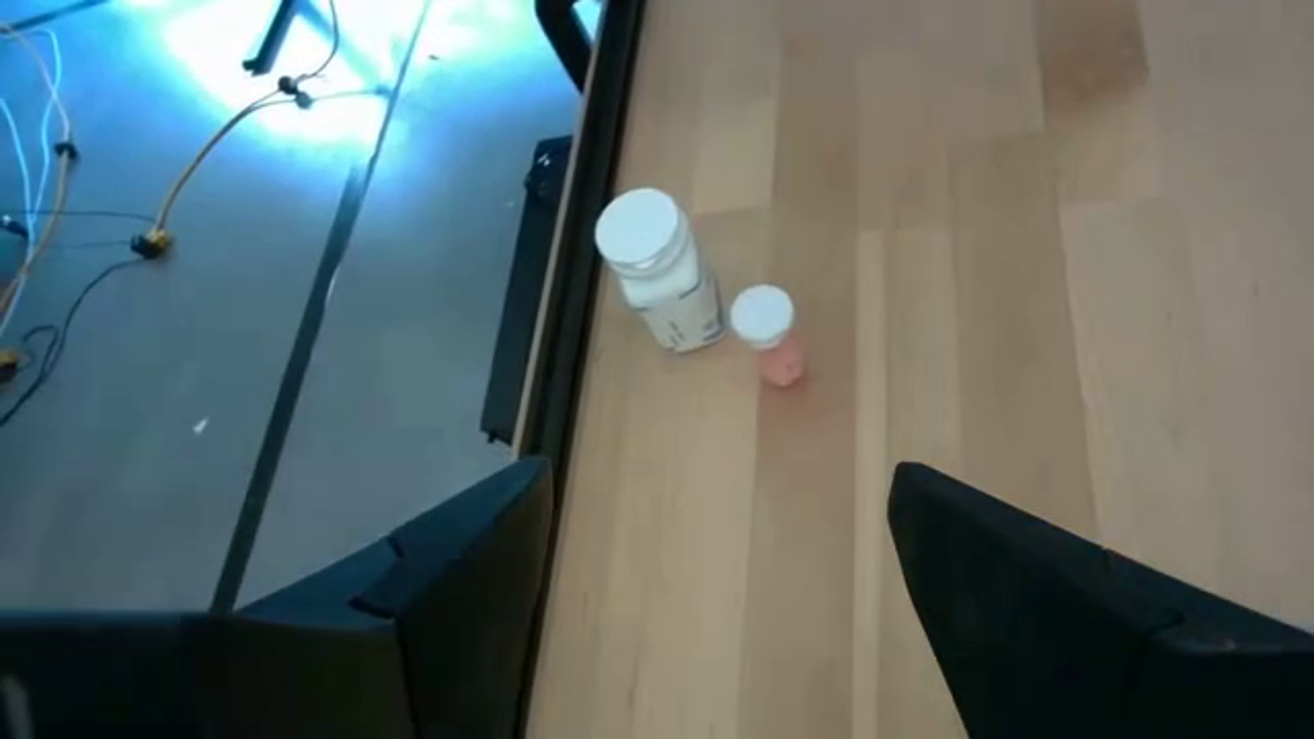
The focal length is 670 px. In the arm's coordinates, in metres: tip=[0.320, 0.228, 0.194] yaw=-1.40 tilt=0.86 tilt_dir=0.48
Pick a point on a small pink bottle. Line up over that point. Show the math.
Small pink bottle: at (764, 306)
Going straight down, the gripper lands at: (851, 621)
Offset right in the picture ~ -0.015 m
Offset up in the picture ~ 0.119 m
Picture right, in the arm's axes = (cos(yaw), sin(yaw)) = (cos(-1.40), sin(-1.40)) = (0.170, -0.985)
Picture up, in the arm's axes = (-sin(yaw), cos(yaw)) = (0.985, 0.170)
Move = offset right * picture right + offset up * picture up = -0.015 * (0.170, -0.985) + 0.119 * (0.985, 0.170) = (0.115, 0.035) m
Goal = tip + move = (0.320, 0.228) + (0.115, 0.035) = (0.435, 0.263) m
Distance to move = sqrt(0.115**2 + 0.035**2) = 0.120 m
Lined up before moving (within 0.02 m)? 0.120 >= 0.02, so no
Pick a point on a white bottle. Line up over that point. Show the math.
White bottle: at (641, 235)
Going straight down, the gripper lands at: (851, 621)
Offset right in the picture ~ -0.061 m
Offset up in the picture ~ 0.152 m
Picture right, in the arm's axes = (cos(yaw), sin(yaw)) = (cos(-1.40), sin(-1.40)) = (0.170, -0.985)
Picture up, in the arm's axes = (-sin(yaw), cos(yaw)) = (0.985, 0.170)
Move = offset right * picture right + offset up * picture up = -0.061 * (0.170, -0.985) + 0.152 * (0.985, 0.170) = (0.139, 0.086) m
Goal = tip + move = (0.320, 0.228) + (0.139, 0.086) = (0.459, 0.314) m
Distance to move = sqrt(0.139**2 + 0.086**2) = 0.163 m
Lined up before moving (within 0.02 m)? 0.163 >= 0.02, so no
